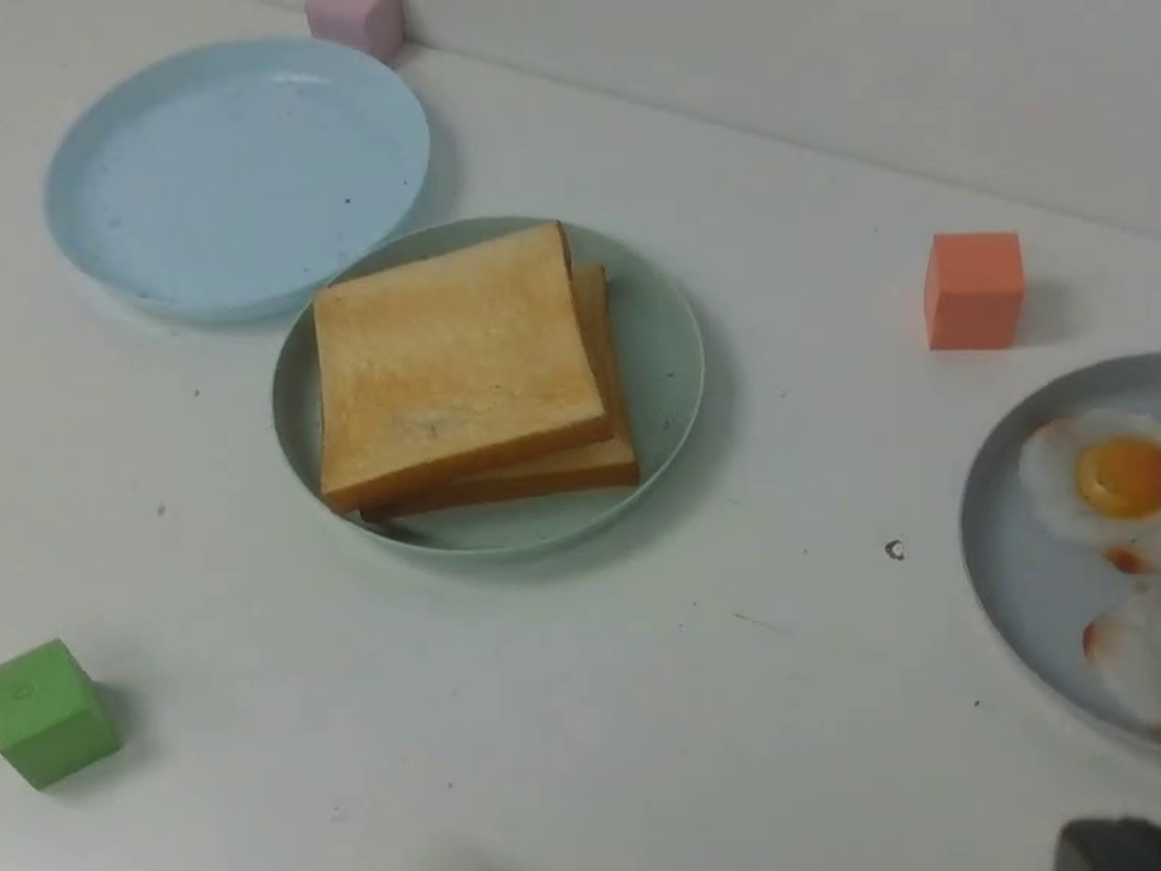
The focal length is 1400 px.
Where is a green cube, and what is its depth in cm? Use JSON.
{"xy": [55, 735], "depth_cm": 51.3}
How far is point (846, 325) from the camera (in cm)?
63.1
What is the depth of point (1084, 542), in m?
0.56
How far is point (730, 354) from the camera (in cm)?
62.6
